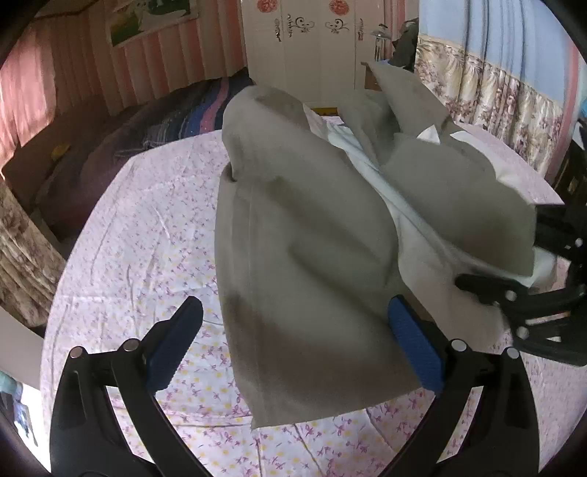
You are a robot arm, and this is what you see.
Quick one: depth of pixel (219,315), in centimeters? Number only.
16.9

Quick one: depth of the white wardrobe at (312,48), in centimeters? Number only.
183.0

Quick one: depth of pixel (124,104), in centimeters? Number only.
216.1

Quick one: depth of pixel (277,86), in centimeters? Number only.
213.4

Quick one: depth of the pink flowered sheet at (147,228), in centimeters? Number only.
24.2

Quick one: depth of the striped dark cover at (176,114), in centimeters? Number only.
125.1

